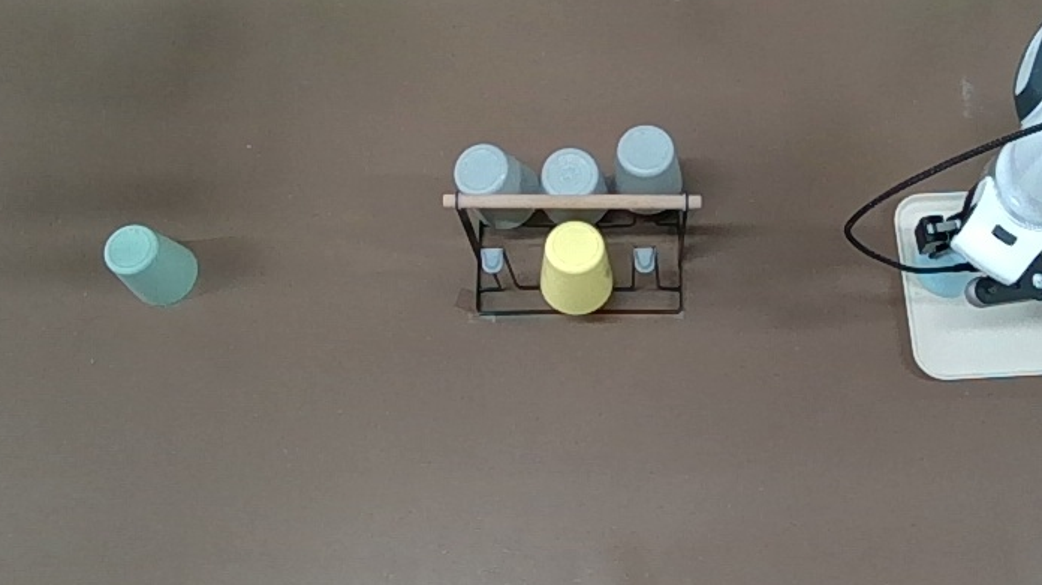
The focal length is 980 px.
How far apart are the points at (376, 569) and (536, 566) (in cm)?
16.6
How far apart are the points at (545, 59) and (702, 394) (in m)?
0.462
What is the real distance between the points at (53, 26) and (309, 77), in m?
0.339
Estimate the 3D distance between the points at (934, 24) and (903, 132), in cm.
16.0
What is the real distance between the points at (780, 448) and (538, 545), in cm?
28.0
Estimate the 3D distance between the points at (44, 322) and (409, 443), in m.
0.445
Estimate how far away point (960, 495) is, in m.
1.040
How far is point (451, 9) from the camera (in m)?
1.238
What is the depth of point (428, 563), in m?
1.018
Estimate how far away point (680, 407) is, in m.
1.071
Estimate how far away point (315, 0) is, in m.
1.240
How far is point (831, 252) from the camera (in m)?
1.131
